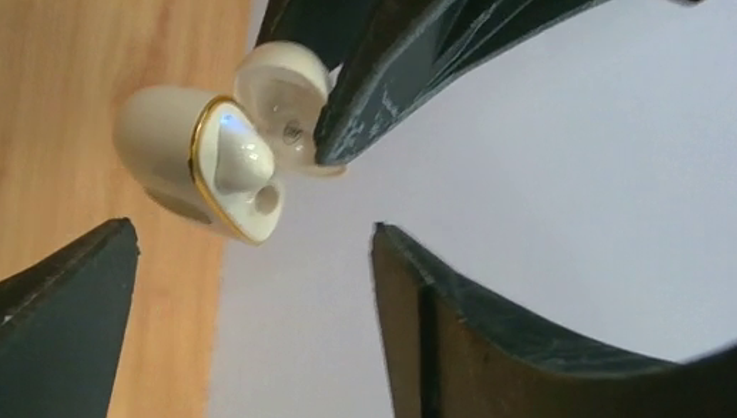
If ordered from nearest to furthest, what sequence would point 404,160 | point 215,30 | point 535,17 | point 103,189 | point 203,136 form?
point 203,136 → point 535,17 → point 103,189 → point 215,30 → point 404,160

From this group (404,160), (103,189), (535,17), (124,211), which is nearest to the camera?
(535,17)

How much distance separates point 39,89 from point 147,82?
0.323 ft

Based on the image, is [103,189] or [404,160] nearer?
[103,189]

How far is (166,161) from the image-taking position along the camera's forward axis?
130 mm

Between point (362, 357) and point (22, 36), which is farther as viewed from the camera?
point (362, 357)

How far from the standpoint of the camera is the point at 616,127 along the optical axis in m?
0.466

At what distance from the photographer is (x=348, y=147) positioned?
5.69 inches

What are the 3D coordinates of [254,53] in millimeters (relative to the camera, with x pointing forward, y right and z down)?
(135, -26, -35)

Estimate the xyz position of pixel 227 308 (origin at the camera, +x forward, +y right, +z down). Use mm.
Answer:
(527, -123, 87)

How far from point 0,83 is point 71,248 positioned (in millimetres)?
193

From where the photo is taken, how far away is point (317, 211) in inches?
20.13

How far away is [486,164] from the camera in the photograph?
484 mm

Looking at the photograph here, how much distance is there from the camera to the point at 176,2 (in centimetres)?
39.8

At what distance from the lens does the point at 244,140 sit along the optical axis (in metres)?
0.133

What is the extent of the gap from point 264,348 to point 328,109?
416 millimetres

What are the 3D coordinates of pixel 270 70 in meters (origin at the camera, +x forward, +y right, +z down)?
(0.134, -0.022, -0.031)

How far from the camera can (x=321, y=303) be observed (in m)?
0.511

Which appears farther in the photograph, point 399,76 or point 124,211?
point 124,211

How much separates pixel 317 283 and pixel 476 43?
37.7 centimetres

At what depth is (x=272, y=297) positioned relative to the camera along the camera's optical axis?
20.42 inches

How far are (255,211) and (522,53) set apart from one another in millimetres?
372

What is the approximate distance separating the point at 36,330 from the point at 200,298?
0.418m
